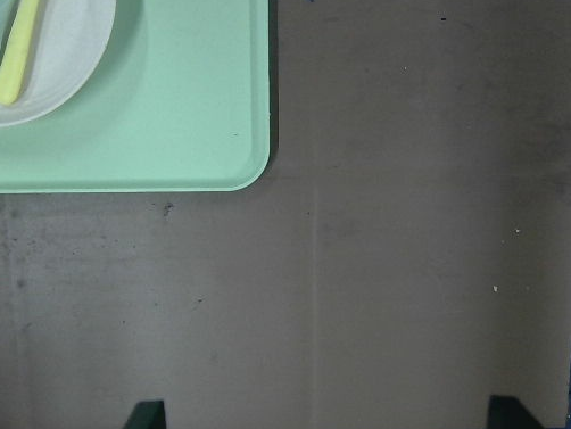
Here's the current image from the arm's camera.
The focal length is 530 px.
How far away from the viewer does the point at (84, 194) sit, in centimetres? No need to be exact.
~43 centimetres
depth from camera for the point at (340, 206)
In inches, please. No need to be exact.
~17 inches
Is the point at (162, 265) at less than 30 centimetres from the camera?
nope
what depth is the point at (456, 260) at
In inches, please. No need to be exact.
~18 inches
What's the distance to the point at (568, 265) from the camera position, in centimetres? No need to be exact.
~45 centimetres
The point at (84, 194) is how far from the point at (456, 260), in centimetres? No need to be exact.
~31 centimetres
